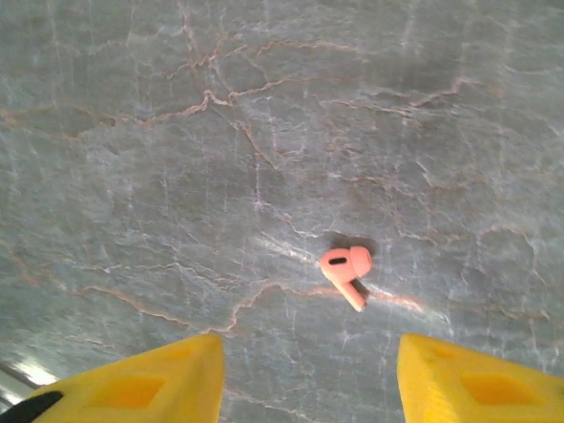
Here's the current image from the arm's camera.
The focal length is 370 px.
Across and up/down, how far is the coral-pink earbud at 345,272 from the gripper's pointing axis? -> Go 0.6 in right and 0.9 in down.
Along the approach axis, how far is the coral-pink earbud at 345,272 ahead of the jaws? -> 2.6 in forward.
